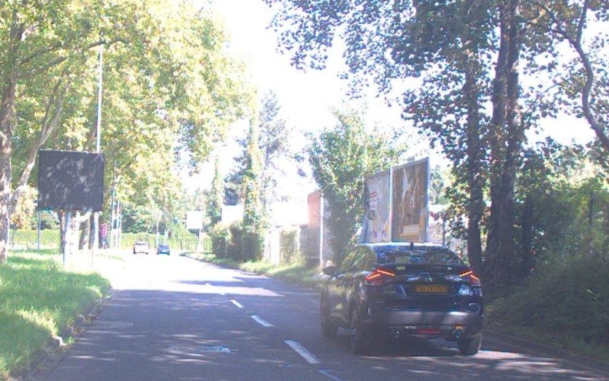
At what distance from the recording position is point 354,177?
35.8 meters

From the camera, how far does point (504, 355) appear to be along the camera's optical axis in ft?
47.6

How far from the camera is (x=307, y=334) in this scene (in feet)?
57.1

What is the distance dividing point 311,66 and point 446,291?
1143cm

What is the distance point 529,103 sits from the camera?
19.9 meters

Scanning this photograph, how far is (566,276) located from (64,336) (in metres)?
7.89

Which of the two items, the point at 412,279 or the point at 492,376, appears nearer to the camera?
the point at 492,376

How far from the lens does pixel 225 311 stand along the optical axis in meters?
23.1

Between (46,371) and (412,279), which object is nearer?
(46,371)

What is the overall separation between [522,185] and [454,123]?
8.53 feet

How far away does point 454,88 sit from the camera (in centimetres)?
2217

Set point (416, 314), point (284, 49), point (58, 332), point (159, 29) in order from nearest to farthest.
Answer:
point (416, 314)
point (58, 332)
point (284, 49)
point (159, 29)

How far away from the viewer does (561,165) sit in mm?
20897

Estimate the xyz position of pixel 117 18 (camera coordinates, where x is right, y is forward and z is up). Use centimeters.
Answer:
(-568, 3201, 499)

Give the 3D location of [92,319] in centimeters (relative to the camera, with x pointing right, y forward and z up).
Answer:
(-400, 1956, -232)

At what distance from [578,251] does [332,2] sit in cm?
842

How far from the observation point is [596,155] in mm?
19392

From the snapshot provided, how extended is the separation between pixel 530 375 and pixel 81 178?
29242 mm

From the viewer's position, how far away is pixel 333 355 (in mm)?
14171

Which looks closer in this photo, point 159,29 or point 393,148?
point 159,29

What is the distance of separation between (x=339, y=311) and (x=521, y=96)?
6.15 meters

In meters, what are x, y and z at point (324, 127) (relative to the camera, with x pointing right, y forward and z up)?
(0.72, 38.48, 2.16)

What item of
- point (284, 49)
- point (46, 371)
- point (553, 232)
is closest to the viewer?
point (46, 371)
